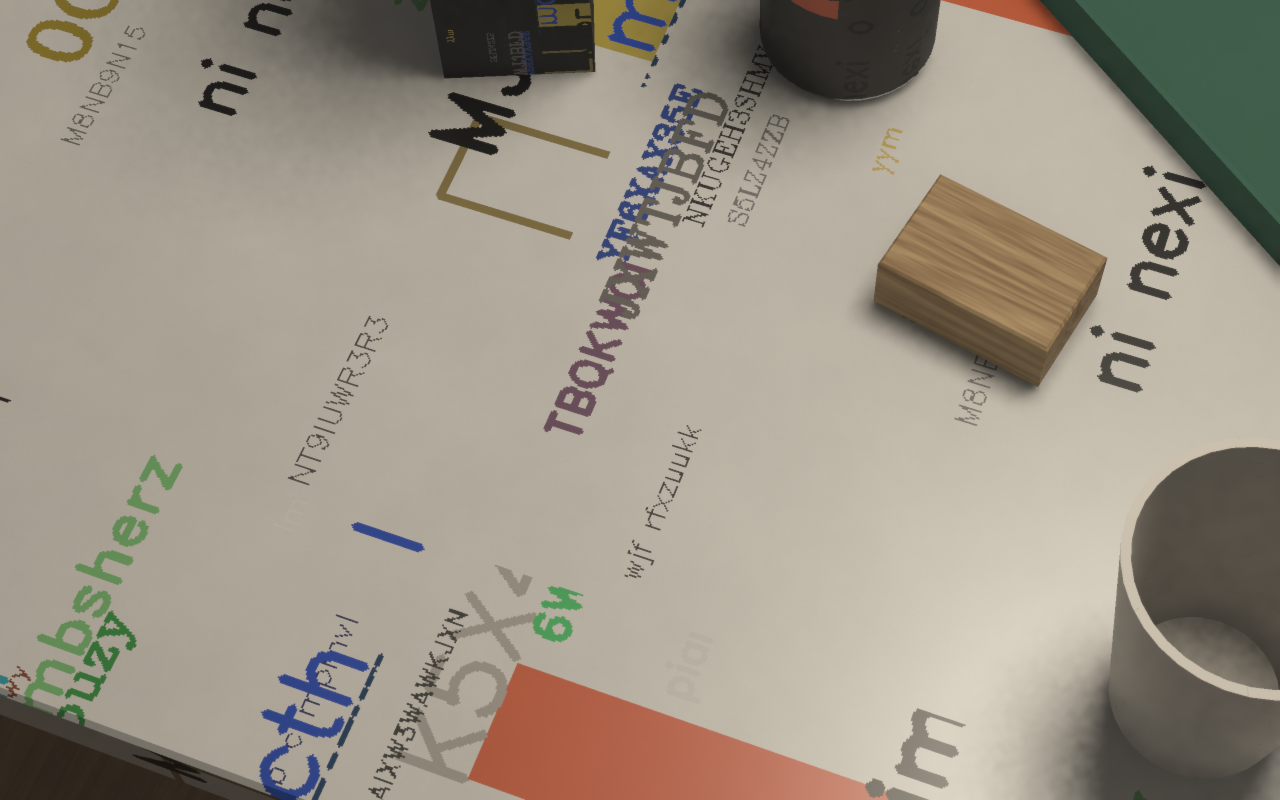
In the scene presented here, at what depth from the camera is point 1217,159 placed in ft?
2.60

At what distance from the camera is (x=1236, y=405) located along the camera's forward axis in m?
0.77

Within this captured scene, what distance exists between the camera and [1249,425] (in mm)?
763

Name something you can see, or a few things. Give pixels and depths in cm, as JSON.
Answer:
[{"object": "block", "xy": [989, 279], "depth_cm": 76.3}]

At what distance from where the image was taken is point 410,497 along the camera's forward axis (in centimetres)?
76.1

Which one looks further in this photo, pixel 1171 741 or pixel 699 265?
pixel 699 265

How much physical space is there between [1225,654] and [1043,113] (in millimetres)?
219

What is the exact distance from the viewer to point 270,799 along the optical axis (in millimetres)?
720

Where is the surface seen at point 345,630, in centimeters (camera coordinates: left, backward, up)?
(9.7, -73.8, -7.6)

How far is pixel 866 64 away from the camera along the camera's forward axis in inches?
31.81

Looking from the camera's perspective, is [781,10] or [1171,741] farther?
[781,10]

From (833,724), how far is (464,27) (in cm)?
28.8

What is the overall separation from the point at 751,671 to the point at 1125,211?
0.22 metres

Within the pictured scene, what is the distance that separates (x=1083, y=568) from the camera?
2.429ft

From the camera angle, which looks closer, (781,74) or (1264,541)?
(1264,541)

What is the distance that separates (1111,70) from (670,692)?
29.2 centimetres

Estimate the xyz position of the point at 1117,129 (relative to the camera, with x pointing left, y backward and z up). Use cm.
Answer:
(-17.5, -82.2, 9.9)

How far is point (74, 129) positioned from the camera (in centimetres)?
83.8
